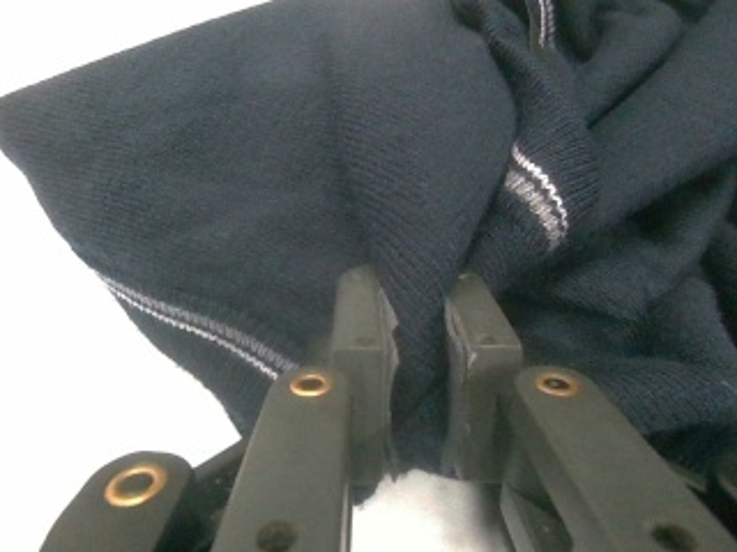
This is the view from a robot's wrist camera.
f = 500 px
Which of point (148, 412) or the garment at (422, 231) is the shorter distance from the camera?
the garment at (422, 231)
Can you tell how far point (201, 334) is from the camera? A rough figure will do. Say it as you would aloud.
one hundred twenty-three millimetres
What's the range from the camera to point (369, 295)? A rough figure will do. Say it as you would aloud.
one hundred two millimetres
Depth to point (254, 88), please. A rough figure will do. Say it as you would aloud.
one hundred thirty-two millimetres
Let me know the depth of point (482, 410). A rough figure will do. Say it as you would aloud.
eighty-four millimetres
